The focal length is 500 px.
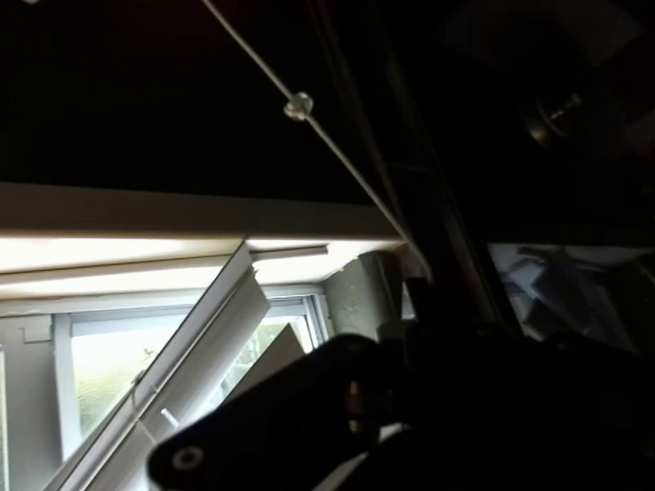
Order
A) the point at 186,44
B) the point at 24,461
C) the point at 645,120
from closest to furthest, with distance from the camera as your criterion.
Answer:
the point at 24,461
the point at 186,44
the point at 645,120

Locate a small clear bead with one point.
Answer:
(298, 106)

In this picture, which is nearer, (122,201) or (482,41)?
(122,201)

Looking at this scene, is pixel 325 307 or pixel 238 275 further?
pixel 325 307

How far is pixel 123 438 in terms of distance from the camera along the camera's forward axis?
1.237 ft

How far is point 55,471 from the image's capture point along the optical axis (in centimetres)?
37.7

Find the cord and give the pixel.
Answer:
(343, 159)

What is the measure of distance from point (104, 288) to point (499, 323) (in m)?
0.41

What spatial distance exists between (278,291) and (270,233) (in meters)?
0.14

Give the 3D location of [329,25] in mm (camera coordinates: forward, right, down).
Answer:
(689, 2, -302)

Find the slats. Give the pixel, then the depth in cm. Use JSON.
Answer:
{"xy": [193, 367], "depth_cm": 40.6}

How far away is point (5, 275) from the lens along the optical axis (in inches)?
15.04

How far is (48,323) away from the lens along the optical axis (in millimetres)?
433

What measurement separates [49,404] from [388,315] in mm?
326

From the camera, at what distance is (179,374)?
397 mm

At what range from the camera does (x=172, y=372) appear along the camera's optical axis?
391 millimetres

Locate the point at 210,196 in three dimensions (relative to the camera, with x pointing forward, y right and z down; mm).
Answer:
(460, -107, -44)

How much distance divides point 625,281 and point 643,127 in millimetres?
455

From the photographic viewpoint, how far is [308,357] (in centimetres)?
11.7

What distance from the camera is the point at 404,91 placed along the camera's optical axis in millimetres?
683
